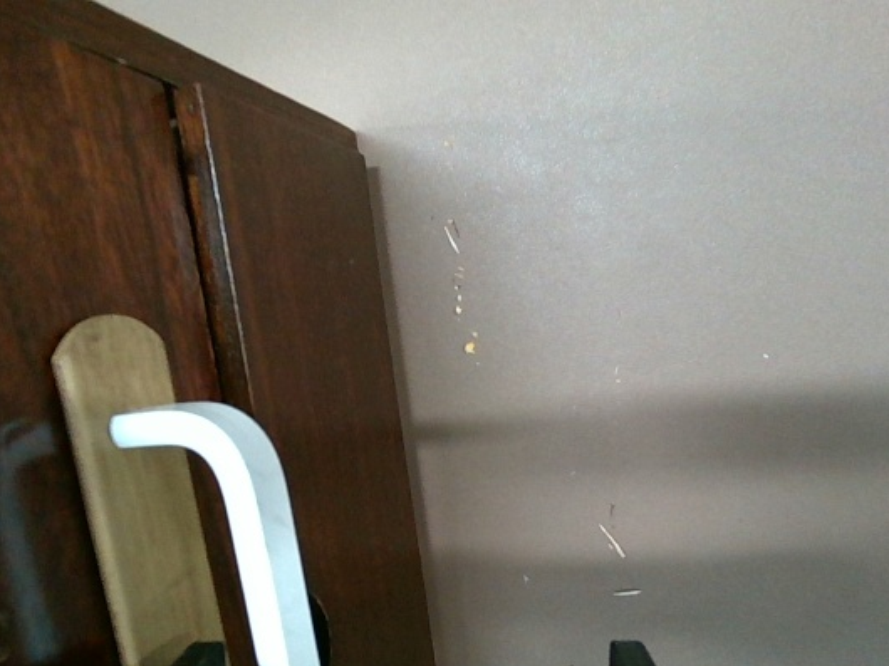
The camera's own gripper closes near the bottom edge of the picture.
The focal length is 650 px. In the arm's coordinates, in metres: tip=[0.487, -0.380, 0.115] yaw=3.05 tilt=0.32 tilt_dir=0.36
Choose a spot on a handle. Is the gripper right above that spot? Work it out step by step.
Handle: pixel (262, 554)
Spot straight below the gripper: (519, 489)
Gap right in the image ≈ -0.021 m
Gap up in the image ≈ 0.039 m (as if seen from straight overhead; perspective puts the point's pixel below the landing spot)
Image right, in the arm's axes = (cos(yaw), sin(yaw)) = (cos(3.05), sin(3.05)) = (-0.996, 0.091)
Image up, in the arm's axes = (-sin(yaw), cos(yaw)) = (-0.091, -0.996)
Move = gap right * image right + gap up * image up = -0.021 * (-0.996, 0.091) + 0.039 * (-0.091, -0.996) = (0.017, -0.041) m
New position = tip + move = (0.487, -0.380) + (0.017, -0.041) = (0.504, -0.421) m
Distance to move = sqrt(0.017^2 + (-0.041)^2) = 0.044 m
Lined up (within 0.02 m)? 0.044 >= 0.02, so no
